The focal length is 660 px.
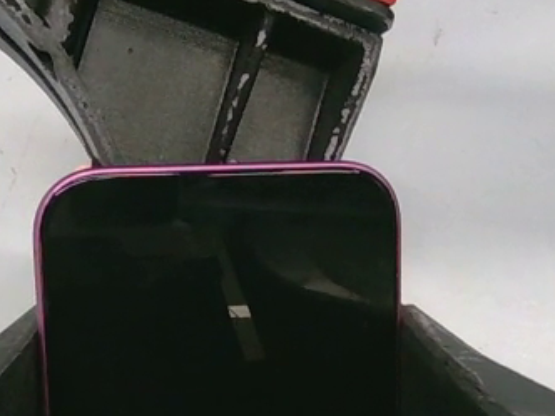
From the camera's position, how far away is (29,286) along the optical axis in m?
0.345

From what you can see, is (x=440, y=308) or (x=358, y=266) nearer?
(x=358, y=266)

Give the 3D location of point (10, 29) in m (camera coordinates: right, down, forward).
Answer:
(-0.052, -0.035, 0.127)

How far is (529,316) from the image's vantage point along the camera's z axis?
0.876 feet

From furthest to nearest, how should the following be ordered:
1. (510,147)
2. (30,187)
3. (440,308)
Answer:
1. (30,187)
2. (510,147)
3. (440,308)

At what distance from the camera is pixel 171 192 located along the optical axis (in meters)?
0.120

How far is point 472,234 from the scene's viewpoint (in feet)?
0.943

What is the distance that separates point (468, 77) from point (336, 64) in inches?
7.75

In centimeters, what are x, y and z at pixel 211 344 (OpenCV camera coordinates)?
(-1.2, 2.6, 12.0)

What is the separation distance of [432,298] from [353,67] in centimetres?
16.6

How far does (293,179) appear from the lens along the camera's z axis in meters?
0.124

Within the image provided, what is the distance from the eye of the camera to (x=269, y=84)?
14.1 centimetres

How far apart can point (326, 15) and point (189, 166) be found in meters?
0.041

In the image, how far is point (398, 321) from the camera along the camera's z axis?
0.420 ft

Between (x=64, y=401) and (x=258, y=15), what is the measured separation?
0.271 feet

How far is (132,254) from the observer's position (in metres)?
0.119

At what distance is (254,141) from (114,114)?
0.030 m

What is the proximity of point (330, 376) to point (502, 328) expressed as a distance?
166mm

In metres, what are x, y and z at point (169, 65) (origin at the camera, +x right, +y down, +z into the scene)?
(-0.022, -0.029, 0.135)

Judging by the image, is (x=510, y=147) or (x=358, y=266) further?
(x=510, y=147)

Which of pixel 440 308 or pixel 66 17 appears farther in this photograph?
pixel 440 308

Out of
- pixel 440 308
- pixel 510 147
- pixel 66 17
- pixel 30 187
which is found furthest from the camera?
pixel 30 187

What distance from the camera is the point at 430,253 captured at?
0.289m
